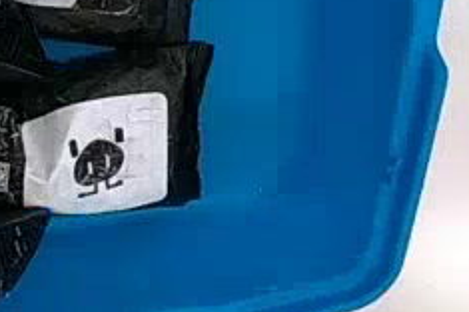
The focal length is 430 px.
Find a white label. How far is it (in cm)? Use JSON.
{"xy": [96, 143], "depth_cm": 16.7}
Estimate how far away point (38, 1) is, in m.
0.161
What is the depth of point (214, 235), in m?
0.230
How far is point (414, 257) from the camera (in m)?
0.324
